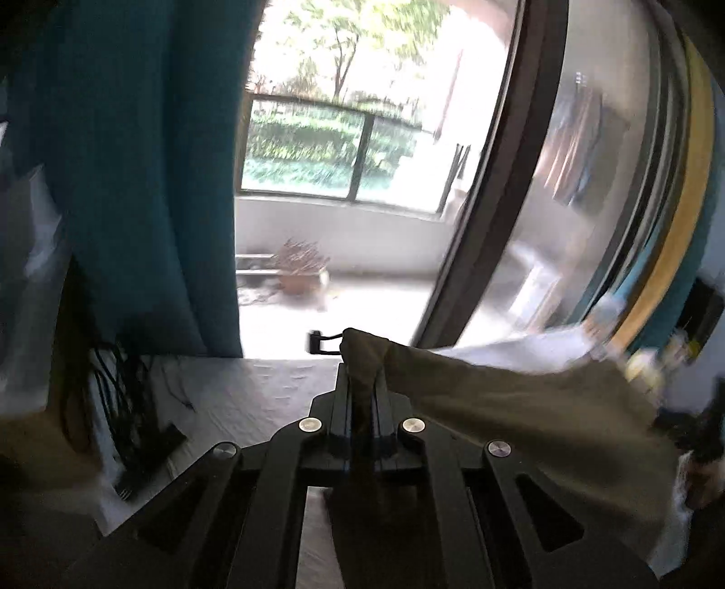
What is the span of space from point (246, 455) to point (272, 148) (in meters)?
1.631

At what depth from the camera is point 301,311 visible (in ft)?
4.694

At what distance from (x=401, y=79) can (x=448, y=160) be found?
0.676 metres

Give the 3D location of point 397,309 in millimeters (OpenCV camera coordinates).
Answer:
(232, 72, 1663)

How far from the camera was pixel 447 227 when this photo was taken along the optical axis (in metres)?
1.909

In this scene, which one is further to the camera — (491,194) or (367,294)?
(367,294)

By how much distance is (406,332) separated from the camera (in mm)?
1505

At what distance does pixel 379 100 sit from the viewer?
137.0cm

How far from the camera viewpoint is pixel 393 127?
150.0cm

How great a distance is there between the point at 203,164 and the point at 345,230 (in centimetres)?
158.7

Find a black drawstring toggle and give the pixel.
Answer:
(315, 342)

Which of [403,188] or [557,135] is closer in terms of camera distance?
[557,135]

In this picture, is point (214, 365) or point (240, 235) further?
point (240, 235)

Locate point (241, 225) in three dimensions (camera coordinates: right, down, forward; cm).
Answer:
(-65.8, -40.4, 143.8)

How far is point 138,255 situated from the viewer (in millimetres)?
151

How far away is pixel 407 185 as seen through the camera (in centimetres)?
177.5

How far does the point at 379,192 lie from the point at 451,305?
146.6 centimetres

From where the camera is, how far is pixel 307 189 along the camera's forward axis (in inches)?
62.04
